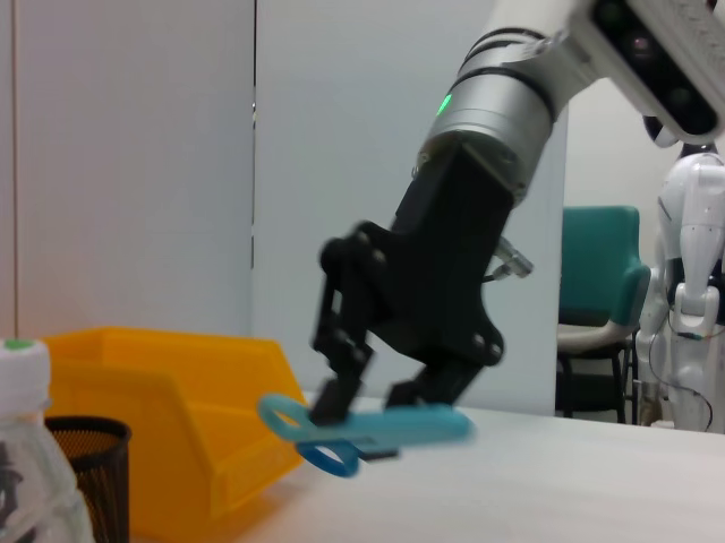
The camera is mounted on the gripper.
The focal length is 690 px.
In terms of distance to the camera, between point x=360, y=284 and point x=611, y=199 the larger belongs to point x=611, y=199.
Of point x=605, y=427 and point x=159, y=354, the camera is closer to point x=159, y=354.
In camera coordinates, point x=241, y=242 has a depth of 0.899 m.
In the comparison between point x=406, y=516 and point x=109, y=217, the closer to the camera is point x=406, y=516.
The distance from point x=605, y=427 to point x=109, y=217 is 0.564 m.
